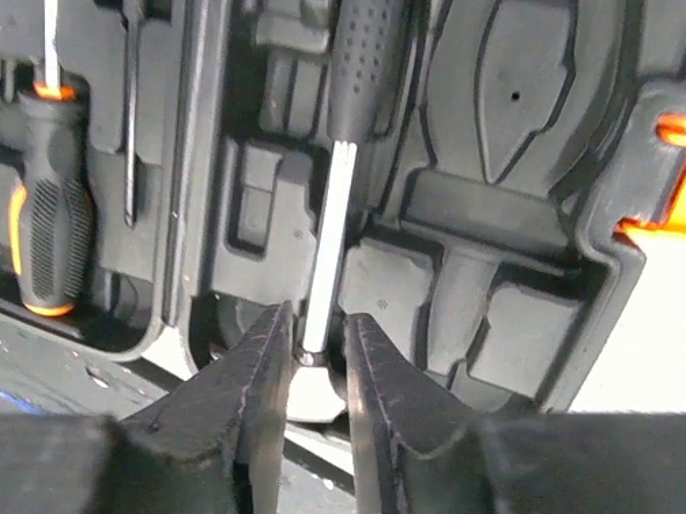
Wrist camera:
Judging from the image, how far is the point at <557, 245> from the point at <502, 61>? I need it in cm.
About 6.5 cm

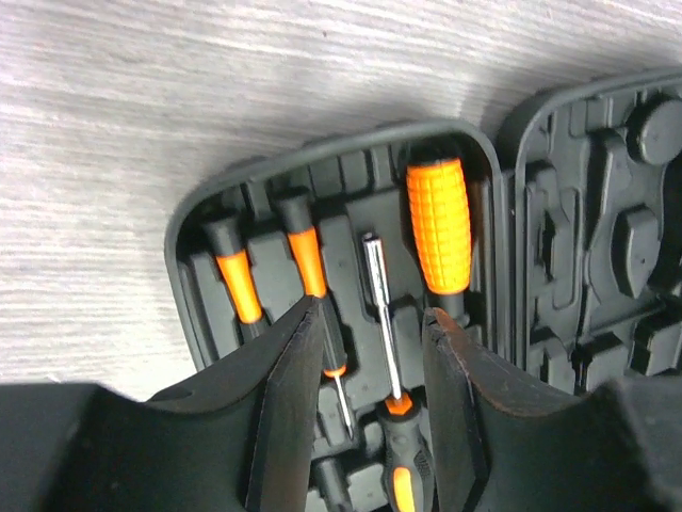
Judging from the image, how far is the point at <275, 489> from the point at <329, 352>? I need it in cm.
About 13.9 cm

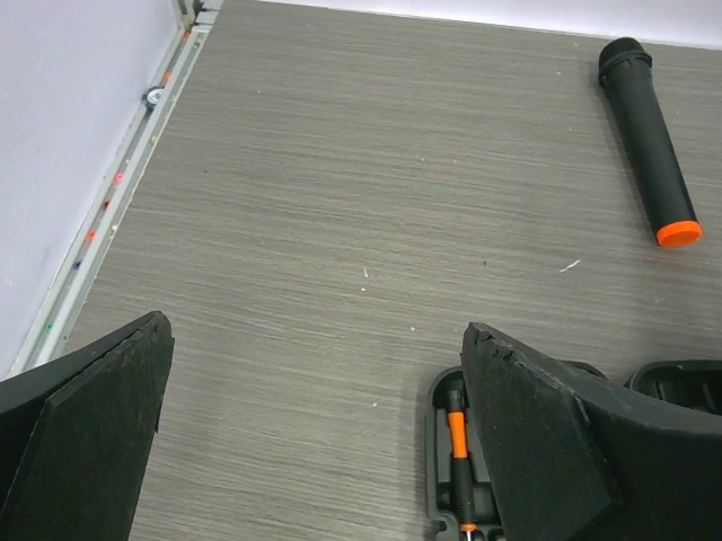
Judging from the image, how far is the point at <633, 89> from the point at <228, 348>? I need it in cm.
About 47.6 cm

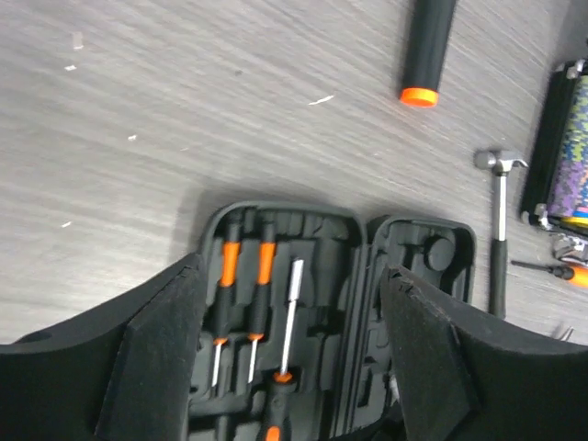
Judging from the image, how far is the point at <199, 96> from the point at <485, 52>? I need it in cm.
About 32.9 cm

